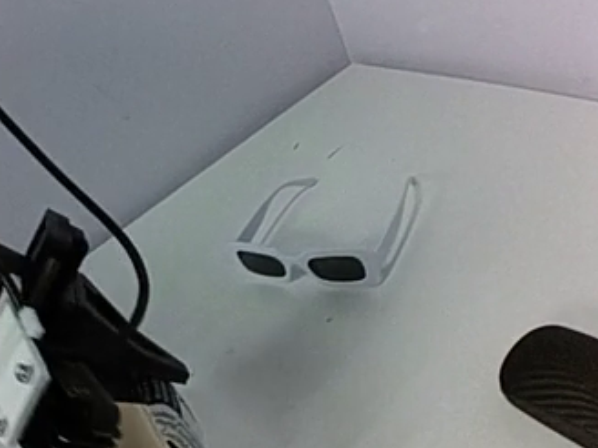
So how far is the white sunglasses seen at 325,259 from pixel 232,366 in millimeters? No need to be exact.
117 mm
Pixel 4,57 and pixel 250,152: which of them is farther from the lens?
pixel 250,152
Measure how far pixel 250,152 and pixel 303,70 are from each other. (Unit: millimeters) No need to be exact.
170 mm
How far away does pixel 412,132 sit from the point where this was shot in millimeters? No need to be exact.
696 mm
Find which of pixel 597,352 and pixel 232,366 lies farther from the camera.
pixel 232,366
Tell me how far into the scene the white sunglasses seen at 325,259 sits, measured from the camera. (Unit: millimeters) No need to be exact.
521 mm
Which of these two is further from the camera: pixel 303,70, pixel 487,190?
pixel 303,70
